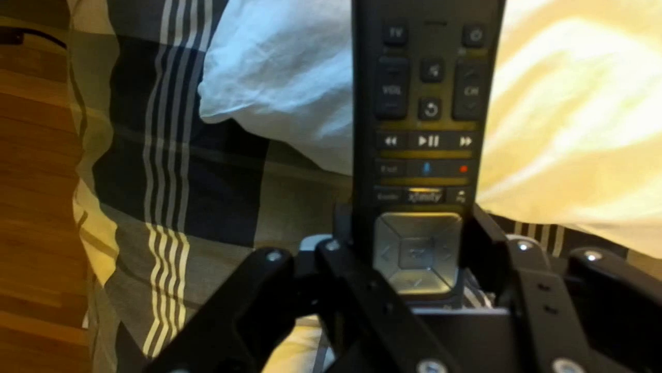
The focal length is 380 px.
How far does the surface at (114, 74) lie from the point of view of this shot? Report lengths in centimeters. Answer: Close to 32.2 cm.
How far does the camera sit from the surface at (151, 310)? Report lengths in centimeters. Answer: Estimated at 37.7 cm.
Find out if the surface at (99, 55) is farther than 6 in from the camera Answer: Yep.
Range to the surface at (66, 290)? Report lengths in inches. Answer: About 45.4 in.
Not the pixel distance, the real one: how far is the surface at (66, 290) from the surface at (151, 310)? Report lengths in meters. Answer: Best guess: 1.019 m.
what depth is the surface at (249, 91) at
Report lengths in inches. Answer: 9.4 in, roughly.
